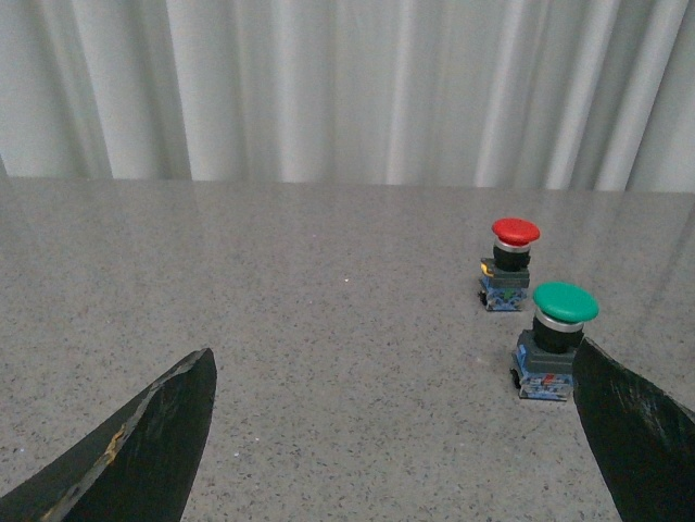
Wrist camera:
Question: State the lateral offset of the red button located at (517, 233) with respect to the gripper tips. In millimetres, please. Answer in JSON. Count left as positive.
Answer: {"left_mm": -126}

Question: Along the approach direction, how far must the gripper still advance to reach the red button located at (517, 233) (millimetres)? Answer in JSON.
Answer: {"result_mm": 231}

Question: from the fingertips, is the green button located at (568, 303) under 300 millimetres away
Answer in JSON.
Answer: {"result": true}

